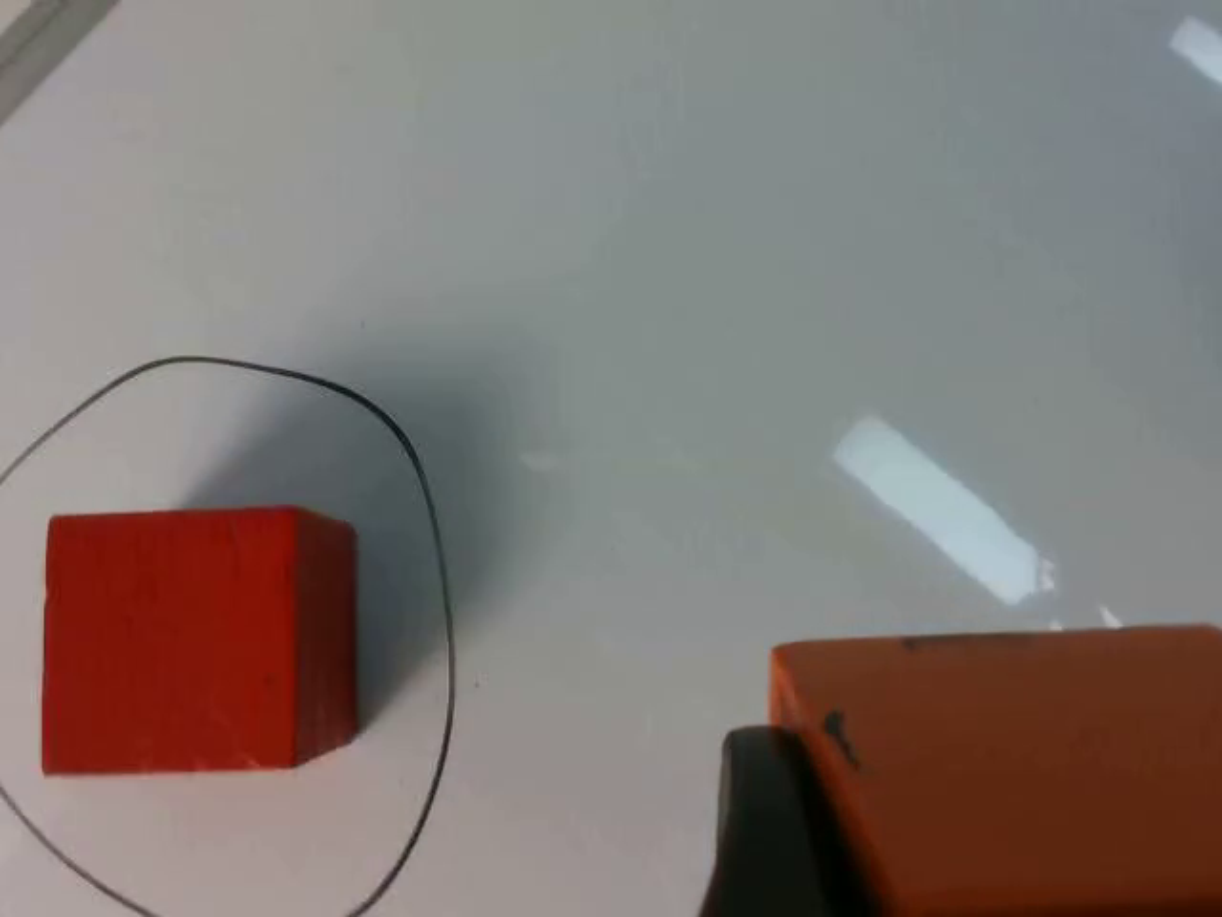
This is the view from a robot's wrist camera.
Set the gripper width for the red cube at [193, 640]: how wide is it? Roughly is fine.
That'd be about 5 centimetres.
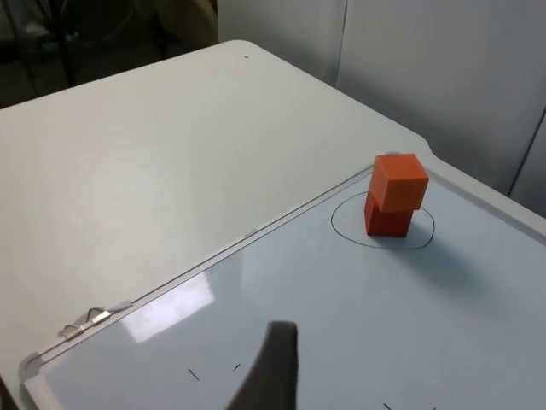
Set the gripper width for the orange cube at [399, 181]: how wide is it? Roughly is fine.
That'd be about 7 centimetres.
